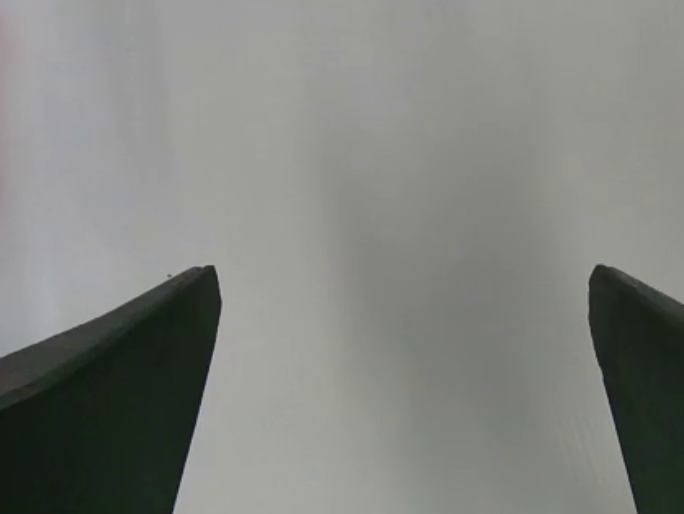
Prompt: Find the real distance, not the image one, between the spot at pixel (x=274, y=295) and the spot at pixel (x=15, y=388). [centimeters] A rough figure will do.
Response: 40 cm.

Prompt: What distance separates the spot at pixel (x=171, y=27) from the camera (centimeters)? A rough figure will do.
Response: 55 cm.

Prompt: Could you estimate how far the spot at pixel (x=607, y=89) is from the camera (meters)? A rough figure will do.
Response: 0.38 m.

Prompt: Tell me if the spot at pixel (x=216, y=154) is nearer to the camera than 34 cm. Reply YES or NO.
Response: NO.

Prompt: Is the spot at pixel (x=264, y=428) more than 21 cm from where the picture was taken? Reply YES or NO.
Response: YES.

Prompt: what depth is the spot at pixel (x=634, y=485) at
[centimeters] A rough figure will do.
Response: 12 cm.

